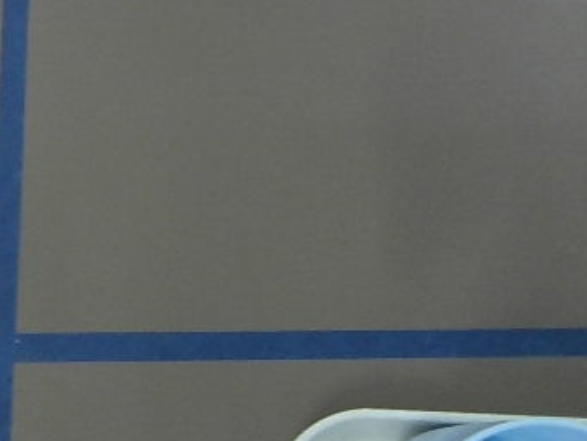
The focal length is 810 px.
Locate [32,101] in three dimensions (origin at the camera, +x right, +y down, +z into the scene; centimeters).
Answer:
(-9.8, -4.4, 29.3)

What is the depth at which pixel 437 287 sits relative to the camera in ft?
0.978

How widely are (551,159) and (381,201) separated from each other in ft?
0.220

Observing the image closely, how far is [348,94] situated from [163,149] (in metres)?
0.074

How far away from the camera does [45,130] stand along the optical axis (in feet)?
0.957

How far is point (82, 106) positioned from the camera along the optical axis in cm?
29.5

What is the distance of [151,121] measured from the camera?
0.973ft

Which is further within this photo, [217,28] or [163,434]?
[217,28]

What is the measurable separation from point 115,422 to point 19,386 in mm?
35

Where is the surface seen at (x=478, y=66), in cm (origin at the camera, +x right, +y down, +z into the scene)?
(7.2, -6.0, 31.4)

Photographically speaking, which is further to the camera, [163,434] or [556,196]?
[556,196]

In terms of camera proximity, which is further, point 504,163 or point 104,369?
point 504,163

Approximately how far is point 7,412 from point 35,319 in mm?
32

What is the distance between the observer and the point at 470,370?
0.295 meters

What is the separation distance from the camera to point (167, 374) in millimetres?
283

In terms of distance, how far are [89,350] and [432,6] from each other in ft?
0.604

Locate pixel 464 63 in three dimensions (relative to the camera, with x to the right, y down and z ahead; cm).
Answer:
(6.6, -6.1, 31.4)

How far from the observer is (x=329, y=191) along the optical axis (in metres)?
0.300

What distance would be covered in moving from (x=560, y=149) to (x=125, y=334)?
175 mm

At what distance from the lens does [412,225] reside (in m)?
0.301

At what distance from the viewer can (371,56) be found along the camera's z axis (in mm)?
310
